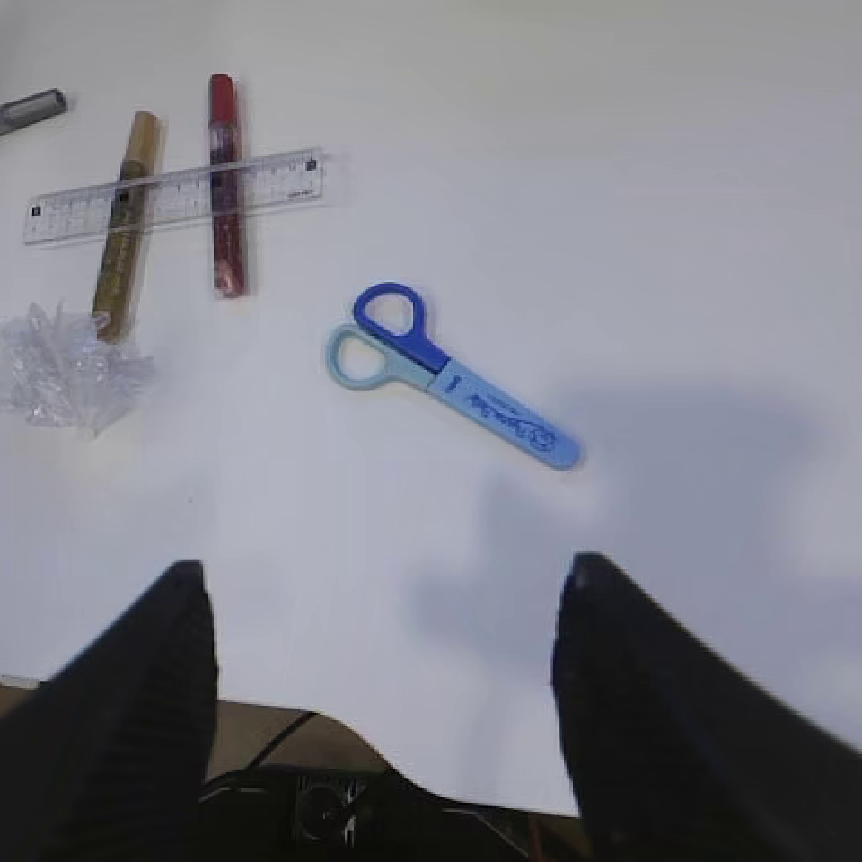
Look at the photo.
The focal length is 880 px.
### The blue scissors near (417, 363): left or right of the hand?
Right.

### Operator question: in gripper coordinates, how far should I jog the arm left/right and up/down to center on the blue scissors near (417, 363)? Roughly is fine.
2 cm right / 7 cm down.

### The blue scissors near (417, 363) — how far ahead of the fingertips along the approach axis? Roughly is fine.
~25 cm.

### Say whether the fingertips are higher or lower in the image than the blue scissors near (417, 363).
Lower.

